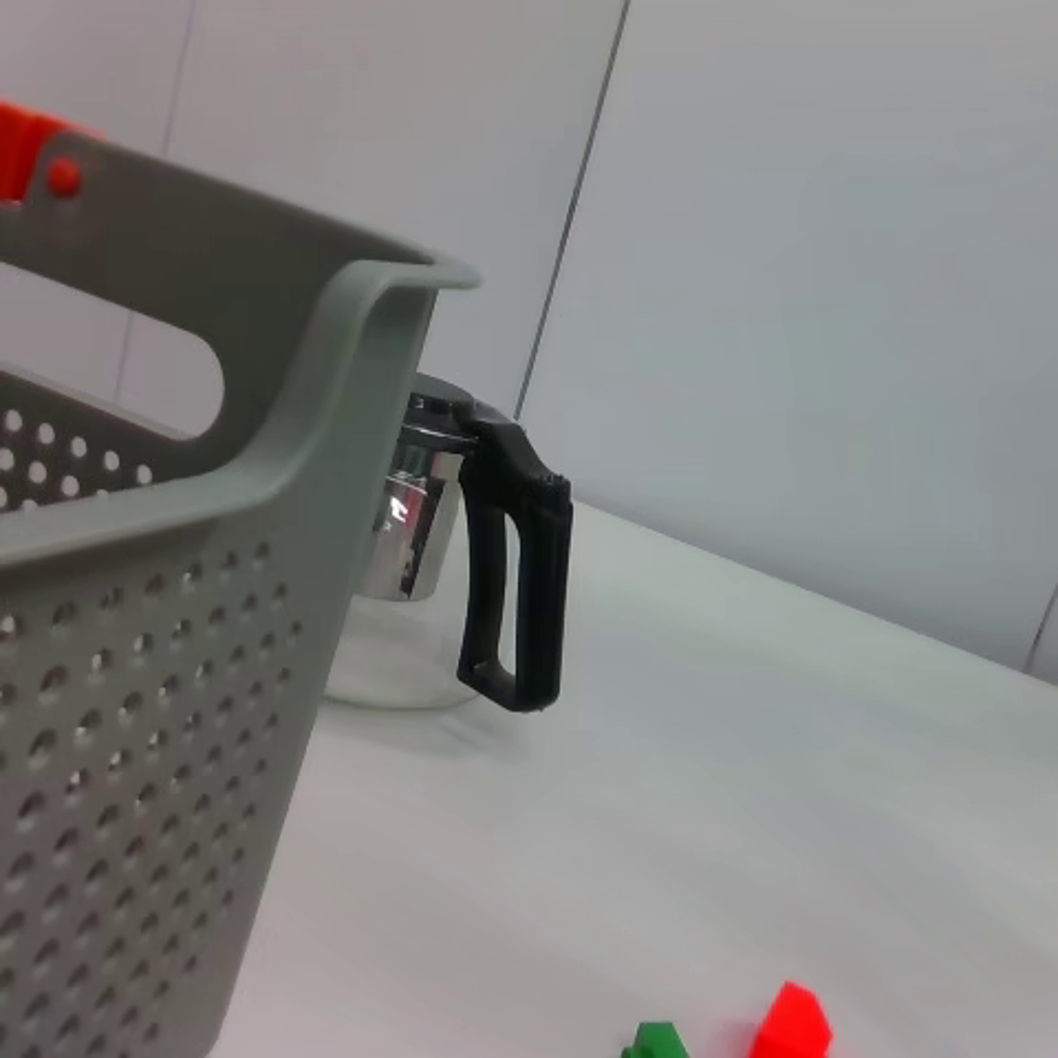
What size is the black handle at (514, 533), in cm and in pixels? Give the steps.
Actual size ≈ 10.8 cm
Edges: (514, 423), (516, 710)
Apparent size = sqrt((516 - 514)^2 + (710 - 423)^2) = 287 px
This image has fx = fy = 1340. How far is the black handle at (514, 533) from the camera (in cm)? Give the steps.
Distance from the camera = focal length * actual size / apparent size = 1340 * 10.8 / 287 = 50.4 cm
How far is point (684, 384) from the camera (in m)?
0.897
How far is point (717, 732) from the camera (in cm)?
60.0
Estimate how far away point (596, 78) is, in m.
0.861
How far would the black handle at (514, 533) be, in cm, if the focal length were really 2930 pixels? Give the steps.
Distance from the camera = focal length * actual size / apparent size = 2930 * 10.8 / 287 = 110.3 cm
